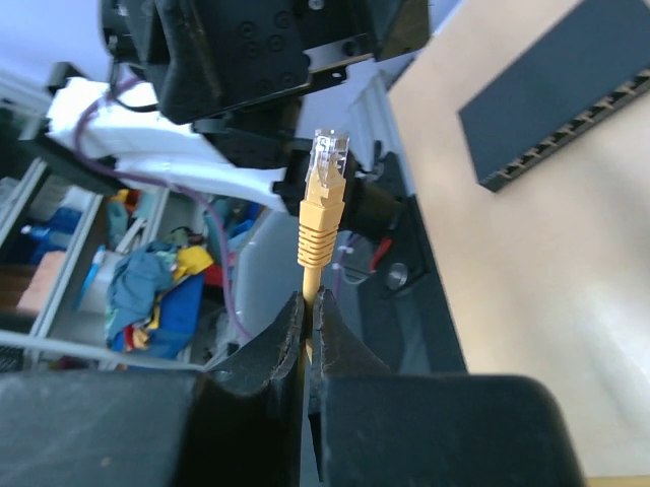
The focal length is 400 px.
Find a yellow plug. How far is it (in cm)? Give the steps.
Position in the image: (321, 207)
Edge pixels: (300, 228), (337, 236)
Apparent size = sqrt((337 - 300)^2 + (236 - 228)^2) = 38 px
Real size: about 1.2 cm
Depth = focal length * real size / apparent size = 400 * 1.2 / 38 = 12.6 cm
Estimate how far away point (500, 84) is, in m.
0.362
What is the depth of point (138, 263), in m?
2.066
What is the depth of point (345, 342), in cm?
9.4
